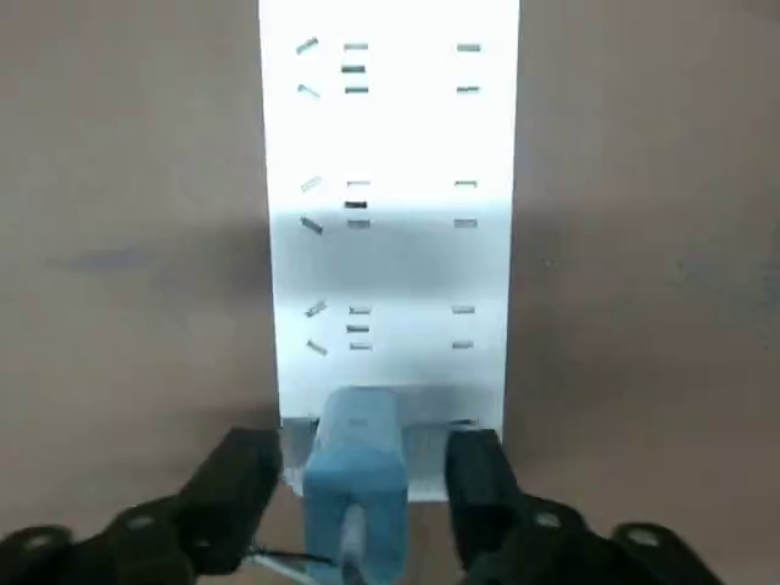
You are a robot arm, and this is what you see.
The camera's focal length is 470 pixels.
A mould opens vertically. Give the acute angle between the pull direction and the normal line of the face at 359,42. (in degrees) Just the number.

1

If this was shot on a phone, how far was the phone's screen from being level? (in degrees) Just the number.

11

